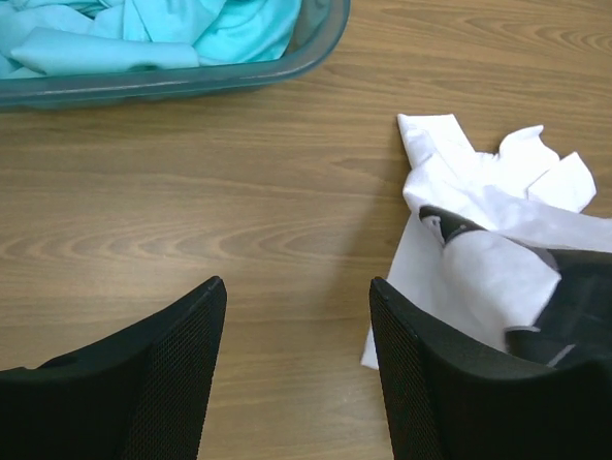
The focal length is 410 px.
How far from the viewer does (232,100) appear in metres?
0.360

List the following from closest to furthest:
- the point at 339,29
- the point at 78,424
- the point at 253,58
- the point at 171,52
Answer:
1. the point at 78,424
2. the point at 171,52
3. the point at 339,29
4. the point at 253,58

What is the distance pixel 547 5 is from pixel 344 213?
0.358m

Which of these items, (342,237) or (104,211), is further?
(342,237)

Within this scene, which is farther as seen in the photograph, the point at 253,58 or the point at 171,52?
the point at 253,58

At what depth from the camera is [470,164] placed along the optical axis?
1.296ft

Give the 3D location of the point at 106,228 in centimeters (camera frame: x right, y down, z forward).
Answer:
(-15.9, -0.1, 32.3)

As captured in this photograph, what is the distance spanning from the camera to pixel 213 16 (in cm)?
33.9

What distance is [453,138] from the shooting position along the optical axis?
40.1 cm

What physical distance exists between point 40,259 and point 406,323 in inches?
12.25

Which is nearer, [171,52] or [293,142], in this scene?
[171,52]

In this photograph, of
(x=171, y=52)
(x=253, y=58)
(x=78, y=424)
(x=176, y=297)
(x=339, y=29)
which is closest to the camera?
(x=78, y=424)

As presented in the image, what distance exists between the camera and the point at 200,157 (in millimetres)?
348

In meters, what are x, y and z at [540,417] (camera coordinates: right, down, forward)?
(0.025, 0.020, 0.042)

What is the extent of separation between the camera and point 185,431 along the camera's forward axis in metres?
0.102

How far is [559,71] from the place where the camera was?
0.455 m

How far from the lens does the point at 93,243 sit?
0.320 meters

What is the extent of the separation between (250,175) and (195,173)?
0.152ft

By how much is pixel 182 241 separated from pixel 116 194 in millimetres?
64

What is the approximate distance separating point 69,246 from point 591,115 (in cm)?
55.4

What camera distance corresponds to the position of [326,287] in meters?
0.359

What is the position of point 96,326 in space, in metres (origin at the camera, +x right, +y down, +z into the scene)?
(-0.162, 0.074, 0.313)

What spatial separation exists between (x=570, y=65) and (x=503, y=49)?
92 mm
